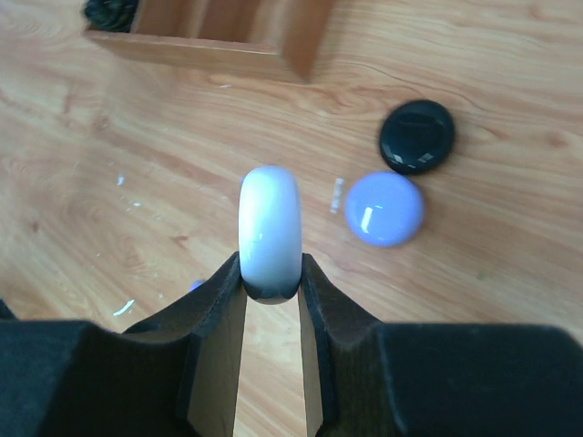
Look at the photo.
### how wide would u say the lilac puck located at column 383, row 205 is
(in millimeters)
about 50 millimetres

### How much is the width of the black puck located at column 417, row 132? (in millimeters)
about 45 millimetres

